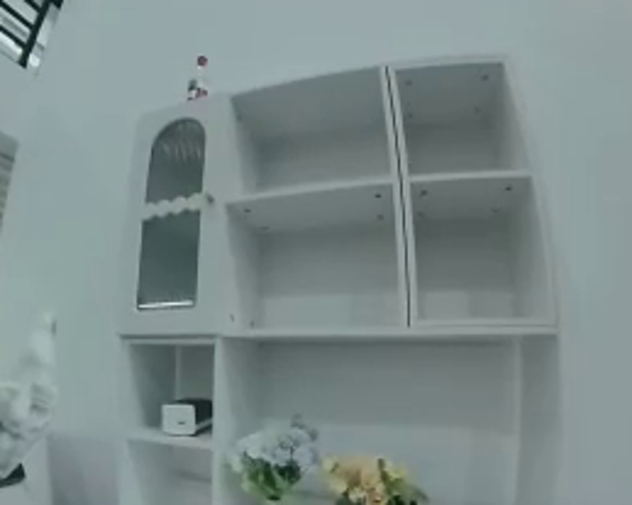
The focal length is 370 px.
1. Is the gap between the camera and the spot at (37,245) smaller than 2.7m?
Yep
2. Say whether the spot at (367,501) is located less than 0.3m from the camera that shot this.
Nope
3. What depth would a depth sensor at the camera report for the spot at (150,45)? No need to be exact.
Approximately 1.5m
